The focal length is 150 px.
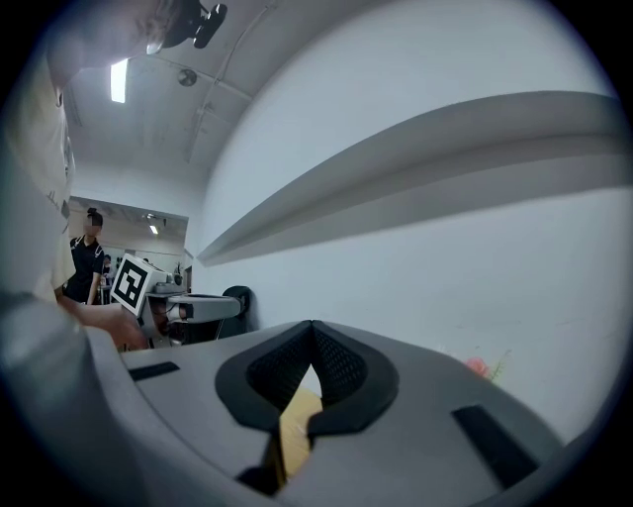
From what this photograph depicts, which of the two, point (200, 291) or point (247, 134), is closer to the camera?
point (247, 134)

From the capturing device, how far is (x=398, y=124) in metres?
0.216

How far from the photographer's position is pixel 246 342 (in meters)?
0.068

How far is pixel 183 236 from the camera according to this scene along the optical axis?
5.298 m

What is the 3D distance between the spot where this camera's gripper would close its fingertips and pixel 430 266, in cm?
33.8

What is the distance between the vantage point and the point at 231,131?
1503 mm

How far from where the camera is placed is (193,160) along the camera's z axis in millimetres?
1876

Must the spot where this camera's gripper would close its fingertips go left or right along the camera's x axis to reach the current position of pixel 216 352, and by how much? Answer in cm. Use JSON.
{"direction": "left", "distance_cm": 3.9}

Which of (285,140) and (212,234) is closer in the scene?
(285,140)

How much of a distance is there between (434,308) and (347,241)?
0.982ft

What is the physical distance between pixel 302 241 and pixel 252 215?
0.259 m

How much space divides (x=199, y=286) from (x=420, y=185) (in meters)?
2.765

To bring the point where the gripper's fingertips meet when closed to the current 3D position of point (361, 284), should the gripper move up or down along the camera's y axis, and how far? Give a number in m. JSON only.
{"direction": "down", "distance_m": 0.047}

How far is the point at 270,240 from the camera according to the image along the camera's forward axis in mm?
757

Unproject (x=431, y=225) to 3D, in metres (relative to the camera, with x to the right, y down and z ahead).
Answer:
(0.279, -0.059, 0.304)

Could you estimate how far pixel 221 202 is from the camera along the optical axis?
1029 mm

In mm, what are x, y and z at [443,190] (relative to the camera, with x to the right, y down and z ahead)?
(313, -145, 285)

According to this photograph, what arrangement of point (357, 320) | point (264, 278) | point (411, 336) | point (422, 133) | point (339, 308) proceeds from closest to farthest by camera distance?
point (422, 133) < point (411, 336) < point (357, 320) < point (339, 308) < point (264, 278)

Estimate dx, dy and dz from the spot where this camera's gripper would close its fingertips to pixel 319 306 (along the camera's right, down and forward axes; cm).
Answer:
(2.3, 14.6, 39.8)

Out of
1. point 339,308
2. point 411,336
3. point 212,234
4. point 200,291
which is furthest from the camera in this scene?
point 200,291

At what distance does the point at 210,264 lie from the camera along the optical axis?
1.757 meters

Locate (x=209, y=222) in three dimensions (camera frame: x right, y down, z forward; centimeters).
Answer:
(-108.0, -27.9, 132.1)

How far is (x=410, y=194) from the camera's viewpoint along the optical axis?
34.0 cm

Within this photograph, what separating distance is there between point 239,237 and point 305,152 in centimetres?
79.0

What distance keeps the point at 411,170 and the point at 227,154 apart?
5.457 ft

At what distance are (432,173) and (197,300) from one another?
546 millimetres

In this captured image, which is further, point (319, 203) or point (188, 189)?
point (188, 189)
